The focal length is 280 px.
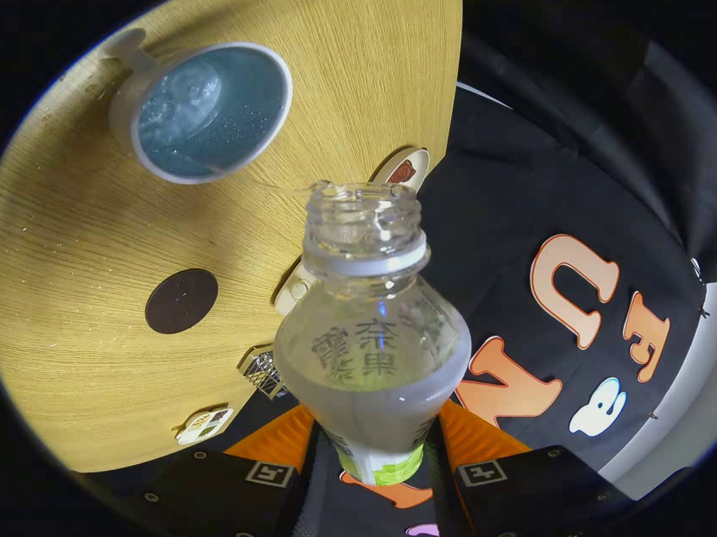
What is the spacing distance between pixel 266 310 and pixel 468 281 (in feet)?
1.515

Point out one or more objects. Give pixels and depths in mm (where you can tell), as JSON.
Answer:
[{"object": "white cup", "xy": [206, 113], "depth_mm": 134}, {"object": "wooden table", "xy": [82, 363]}, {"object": "black booth cloth", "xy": [593, 219], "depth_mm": 627}, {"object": "clear plastic bottle", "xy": [372, 338]}, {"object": "dark round coaster", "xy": [181, 299], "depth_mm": 286}]

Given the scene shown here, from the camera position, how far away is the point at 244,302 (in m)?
0.418

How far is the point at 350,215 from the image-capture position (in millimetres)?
70

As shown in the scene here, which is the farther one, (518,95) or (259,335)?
(518,95)

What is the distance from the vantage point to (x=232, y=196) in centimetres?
26.0

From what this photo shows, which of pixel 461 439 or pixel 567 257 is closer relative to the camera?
pixel 461 439

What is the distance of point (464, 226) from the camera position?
67.8 centimetres

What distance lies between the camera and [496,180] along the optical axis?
707mm

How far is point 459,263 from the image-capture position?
65.0 cm

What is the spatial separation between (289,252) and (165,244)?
0.744 ft

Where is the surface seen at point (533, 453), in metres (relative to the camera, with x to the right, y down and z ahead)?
(0.057, 0.070, 0.058)

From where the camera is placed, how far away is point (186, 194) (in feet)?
0.682

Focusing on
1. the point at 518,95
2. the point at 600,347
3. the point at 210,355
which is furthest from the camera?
the point at 518,95

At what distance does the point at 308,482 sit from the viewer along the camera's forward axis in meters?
0.063

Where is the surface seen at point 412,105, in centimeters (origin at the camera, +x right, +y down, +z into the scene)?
(8.1, -30.9, 37.8)

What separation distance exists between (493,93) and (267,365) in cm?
116.0

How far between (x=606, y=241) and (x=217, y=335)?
1.040 meters
